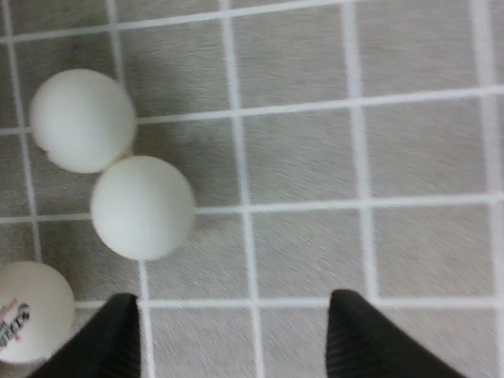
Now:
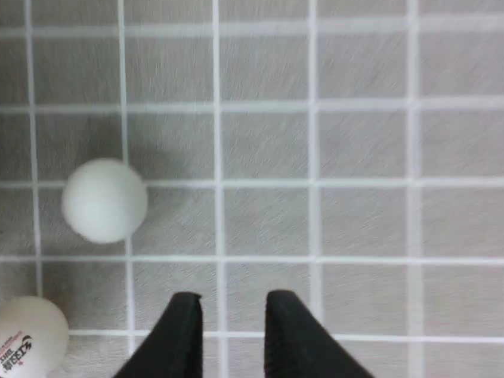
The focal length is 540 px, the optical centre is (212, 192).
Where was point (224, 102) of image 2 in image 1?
[234, 10]
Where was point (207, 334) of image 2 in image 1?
[235, 303]
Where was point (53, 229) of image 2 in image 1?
[48, 184]
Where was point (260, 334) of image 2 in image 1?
[299, 304]
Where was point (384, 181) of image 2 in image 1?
[453, 93]
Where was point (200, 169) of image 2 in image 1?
[212, 97]
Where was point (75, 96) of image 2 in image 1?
[57, 20]
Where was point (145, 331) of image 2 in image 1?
[160, 299]
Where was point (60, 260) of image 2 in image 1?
[59, 220]
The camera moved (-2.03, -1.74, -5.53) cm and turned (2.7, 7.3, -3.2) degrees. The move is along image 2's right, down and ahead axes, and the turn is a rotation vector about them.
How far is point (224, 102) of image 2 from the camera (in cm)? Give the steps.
In image 1: (234, 10)
Lens distortion: small
Without the rotation = (234, 10) rotated by (-2.7, -7.3, 3.2) degrees = (175, 37)
Shift in y = 37 - 102 = -65 px
Pixels from centre = 37 - 192 = -155 px
Depth = (focal length * move down - pixels from centre * move ahead) / shift = (540 * (-1.74) - (-155) * (-5.53)) / (-65) = (-939.6 - 857.15) / (-65) = -1796.75 / (-65) = 27.6 cm
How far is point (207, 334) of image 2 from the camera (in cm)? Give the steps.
In image 1: (235, 303)
Lens distortion: small
Without the rotation = (235, 303) rotated by (-2.7, -7.3, 3.2) degrees = (159, 329)
Shift in x = 159 - 207 = -48 px
Pixels from centre = 159 - 212 = -53 px
Depth = (focal length * move right - pixels from centre * move ahead) / shift = (540 * (-2.03) - (-53) * (-5.53)) / (-48) = (-1096.2 - 293.09) / (-48) = -1389.29 / (-48) = 28.9 cm
